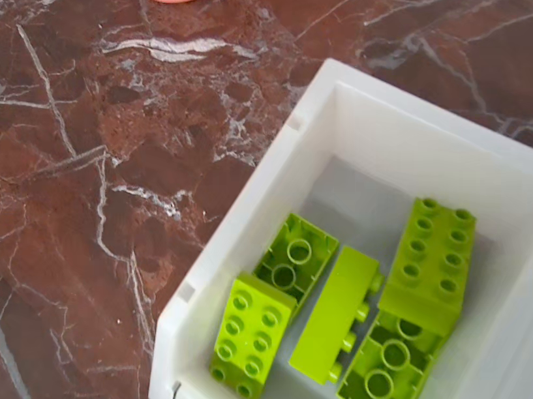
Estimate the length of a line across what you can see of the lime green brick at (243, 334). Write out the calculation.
Actual span ≈ 3.0 cm
Edges: (221, 325), (277, 348)
Apparent span = √((277 - 221)² + (348 - 325)²) = 61 px
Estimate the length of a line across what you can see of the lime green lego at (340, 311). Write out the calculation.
Actual span ≈ 6.4 cm
Edges: (310, 377), (367, 255)
Apparent span = √((367 - 310)² + (377 - 255)²) = 135 px
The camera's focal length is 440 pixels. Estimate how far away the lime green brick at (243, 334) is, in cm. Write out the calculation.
Depth = focal length · actual span / apparent span = 440 · 3.0 / 61 = 21.6 cm
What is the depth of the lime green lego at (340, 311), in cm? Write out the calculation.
Depth = focal length · actual span / apparent span = 440 · 6.4 / 135 = 20.9 cm
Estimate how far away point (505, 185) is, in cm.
19.2
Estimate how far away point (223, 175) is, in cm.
29.4
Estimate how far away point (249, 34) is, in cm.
32.1
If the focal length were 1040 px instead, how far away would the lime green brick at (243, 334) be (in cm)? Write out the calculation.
Depth = focal length · actual span / apparent span = 1040 · 3.0 / 61 = 51.1 cm
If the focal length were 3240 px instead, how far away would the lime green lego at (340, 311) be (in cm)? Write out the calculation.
Depth = focal length · actual span / apparent span = 3240 · 6.4 / 135 = 153.6 cm
